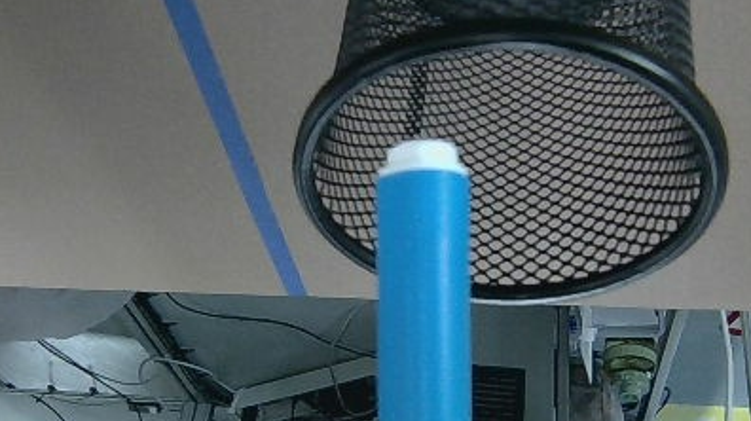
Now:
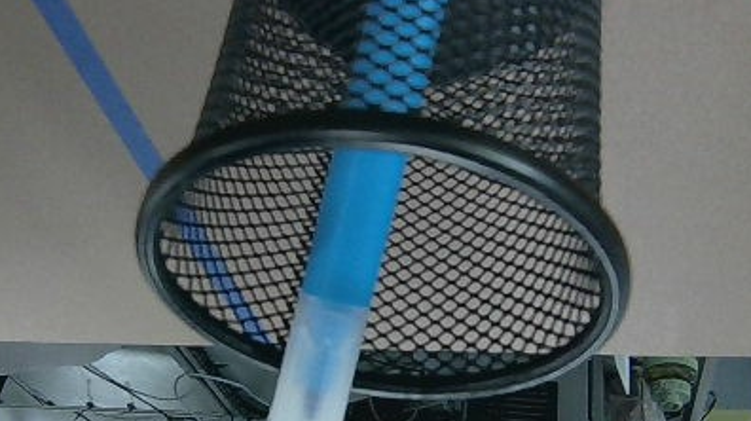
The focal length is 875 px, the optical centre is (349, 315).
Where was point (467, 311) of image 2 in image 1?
[549, 230]
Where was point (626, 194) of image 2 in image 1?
hidden
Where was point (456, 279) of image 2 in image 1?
[536, 203]
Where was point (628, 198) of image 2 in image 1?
hidden
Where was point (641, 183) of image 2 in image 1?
hidden
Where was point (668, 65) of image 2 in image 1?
[717, 20]
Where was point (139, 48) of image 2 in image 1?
out of view
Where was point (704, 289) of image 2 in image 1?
[720, 240]
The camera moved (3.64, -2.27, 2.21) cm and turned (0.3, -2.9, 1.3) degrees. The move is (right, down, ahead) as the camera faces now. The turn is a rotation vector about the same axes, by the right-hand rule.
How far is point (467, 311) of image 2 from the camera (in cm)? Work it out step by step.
In image 1: (549, 230)
Lens distortion: small
Corrected for the turn = (549, 230) rotated by (-0.3, 2.9, -1.3) degrees = (594, 228)
Shift in x = 594 - 467 = 127 px
Pixels from centre = 594 - 349 = 245 px
Depth = (focal length * move right - pixels from centre * move ahead) / shift = (875 * 3.64 - 245 * 2.21) / 127 = (3185 - 541.45) / 127 = 2643.55 / 127 = 20.8 cm
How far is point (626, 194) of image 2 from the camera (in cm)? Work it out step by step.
In image 1: hidden, so can't triangulate
Depth by eye ~ 28.6 cm
